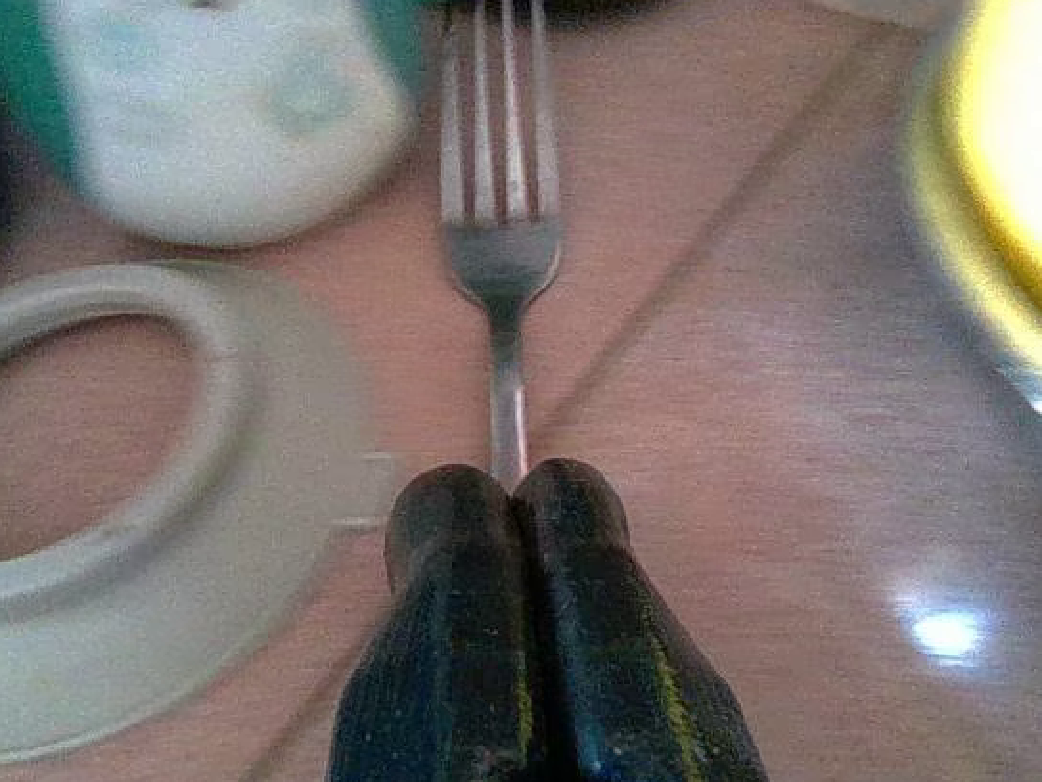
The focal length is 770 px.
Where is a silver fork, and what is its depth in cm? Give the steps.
Position in the image: (500, 248)
Opposite edges: (444, 244), (559, 239)
Size in the image = √((559 − 444)² + (244 − 239)²) = 115 px
True size ≈ 2.2 cm
Distance from the camera = focal length × true size / size in the image = 770 × 2.2 / 115 = 14.7 cm
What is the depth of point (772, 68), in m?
0.177
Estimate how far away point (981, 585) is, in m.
0.105
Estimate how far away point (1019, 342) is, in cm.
9.3
